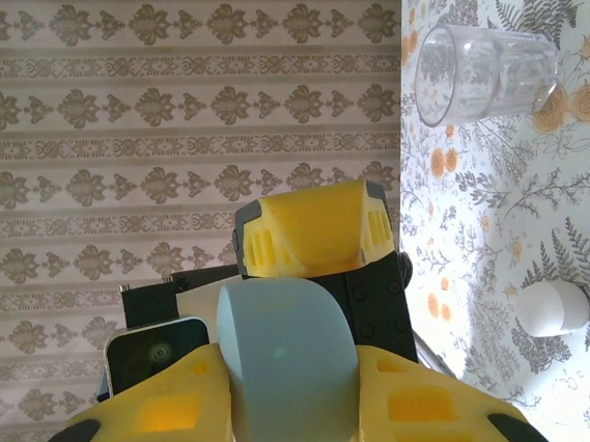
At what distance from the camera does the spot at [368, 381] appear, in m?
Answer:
Estimated at 0.074 m.
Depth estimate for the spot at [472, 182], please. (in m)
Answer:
It's 0.464 m away.
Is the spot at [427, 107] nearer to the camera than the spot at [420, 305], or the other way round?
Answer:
Looks like the spot at [427, 107].
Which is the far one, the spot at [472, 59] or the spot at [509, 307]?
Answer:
The spot at [509, 307].
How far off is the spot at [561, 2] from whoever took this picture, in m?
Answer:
Roughly 0.317 m.
